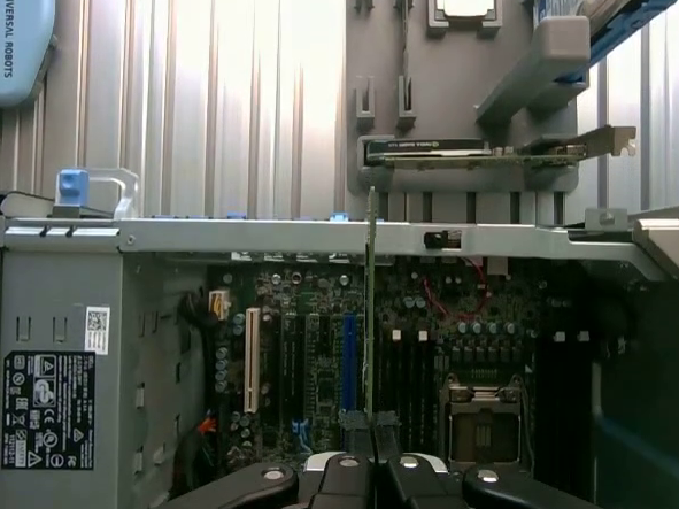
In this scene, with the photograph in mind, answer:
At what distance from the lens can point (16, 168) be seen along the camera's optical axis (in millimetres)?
412

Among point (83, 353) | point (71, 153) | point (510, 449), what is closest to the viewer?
point (83, 353)

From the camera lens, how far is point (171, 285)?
31.3cm

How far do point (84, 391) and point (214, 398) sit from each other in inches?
5.97

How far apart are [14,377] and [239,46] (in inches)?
12.59

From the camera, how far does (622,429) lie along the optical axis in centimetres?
34.1

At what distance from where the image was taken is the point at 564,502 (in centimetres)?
8.1

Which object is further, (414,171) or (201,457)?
(414,171)

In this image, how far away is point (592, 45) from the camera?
1.037ft

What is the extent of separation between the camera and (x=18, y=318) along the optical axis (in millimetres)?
246

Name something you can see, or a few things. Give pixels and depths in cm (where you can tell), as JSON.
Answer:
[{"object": "processor socket", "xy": [481, 418], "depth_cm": 37.7}, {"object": "motherboard", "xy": [313, 355], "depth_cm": 38.6}, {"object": "ram", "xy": [371, 309]}]

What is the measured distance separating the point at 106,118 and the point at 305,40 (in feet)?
0.64

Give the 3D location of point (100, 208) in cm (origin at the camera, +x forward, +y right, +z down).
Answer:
(28.2, -14.9, -2.9)

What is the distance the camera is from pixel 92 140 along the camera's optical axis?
16.31 inches

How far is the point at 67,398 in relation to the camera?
245 millimetres

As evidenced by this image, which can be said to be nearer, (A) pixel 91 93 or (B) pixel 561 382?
(B) pixel 561 382

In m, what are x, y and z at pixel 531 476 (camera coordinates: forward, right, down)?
(0.374, 0.161, 0.187)

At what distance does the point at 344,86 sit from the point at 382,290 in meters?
0.19
